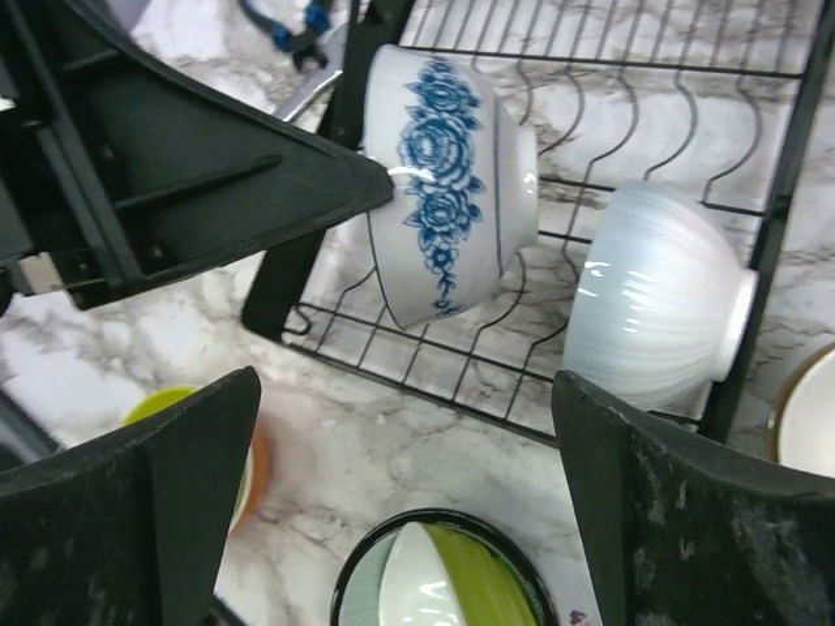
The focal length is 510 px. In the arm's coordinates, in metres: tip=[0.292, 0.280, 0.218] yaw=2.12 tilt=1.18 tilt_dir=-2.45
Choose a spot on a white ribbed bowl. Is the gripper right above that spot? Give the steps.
White ribbed bowl: pixel (659, 300)
Going straight down, the gripper lands at: (512, 426)
Error right in the image: about 0.081 m
Error up in the image: about 0.043 m
Image right, in the arm's axes = (cos(yaw), sin(yaw)) = (cos(2.12), sin(2.12)) = (-0.522, 0.853)
Image up, in the arm's axes = (-sin(yaw), cos(yaw)) = (-0.853, -0.522)
Move = error right * image right + error up * image up = 0.081 * (-0.522, 0.853) + 0.043 * (-0.853, -0.522) = (-0.079, 0.047) m
Target = tip + move = (0.292, 0.280) + (-0.079, 0.047) = (0.213, 0.327) m
Distance to move = sqrt((-0.079)^2 + 0.047^2) = 0.092 m
Lined up (within 0.02 m)? 0.092 >= 0.02, so no
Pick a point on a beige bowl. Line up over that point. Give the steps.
Beige bowl: pixel (812, 417)
Going straight down, the gripper lands at: (512, 426)
Error right in the image: about 0.141 m
Error up in the image: about -0.005 m
Image right, in the arm's axes = (cos(yaw), sin(yaw)) = (cos(2.12), sin(2.12)) = (-0.522, 0.853)
Image up, in the arm's axes = (-sin(yaw), cos(yaw)) = (-0.853, -0.522)
Move = error right * image right + error up * image up = 0.141 * (-0.522, 0.853) + (-0.005) * (-0.853, -0.522) = (-0.069, 0.123) m
Target = tip + move = (0.292, 0.280) + (-0.069, 0.123) = (0.223, 0.403) m
Distance to move = sqrt((-0.069)^2 + 0.123^2) = 0.141 m
Lined up to begin with (within 0.02 m)? 0.141 >= 0.02, so no
